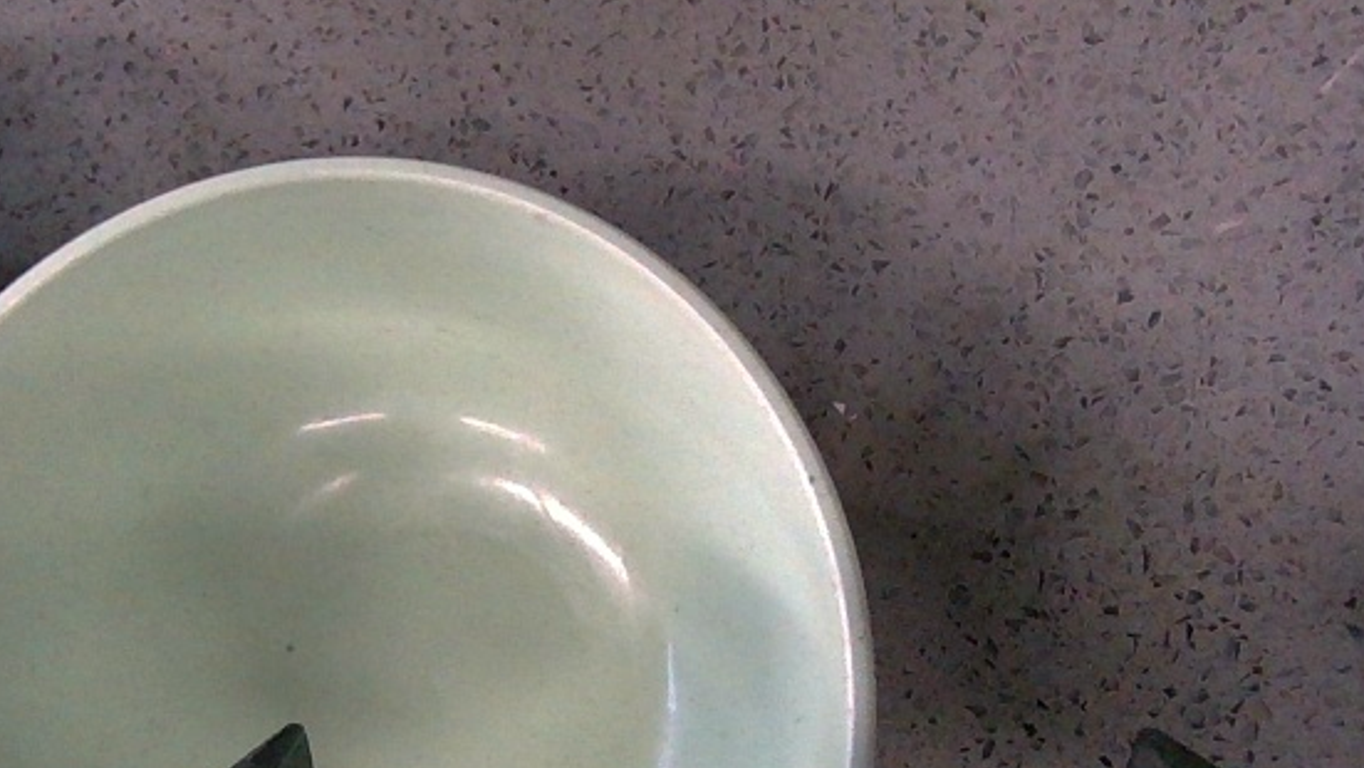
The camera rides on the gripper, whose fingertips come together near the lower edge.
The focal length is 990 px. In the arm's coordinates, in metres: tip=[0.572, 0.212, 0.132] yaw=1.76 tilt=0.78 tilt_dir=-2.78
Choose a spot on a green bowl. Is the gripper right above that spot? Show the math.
Green bowl: pixel (367, 452)
Where the gripper would land: (722, 760)
Offset right in the picture ~ -0.061 m
Offset up in the picture ~ 0.050 m
Picture right, in the arm's axes = (cos(yaw), sin(yaw)) = (cos(1.76), sin(1.76)) = (-0.188, 0.982)
Picture up, in the arm's axes = (-sin(yaw), cos(yaw)) = (-0.982, -0.188)
Move = offset right * picture right + offset up * picture up = -0.061 * (-0.188, 0.982) + 0.050 * (-0.982, -0.188) = (-0.038, -0.069) m
Target = tip + move = (0.572, 0.212) + (-0.038, -0.069) = (0.534, 0.143) m
Length of the move = sqrt((-0.038)**2 + (-0.069)**2) = 0.079 m
Lined up (within 0.02 m)? 0.079 >= 0.02, so no
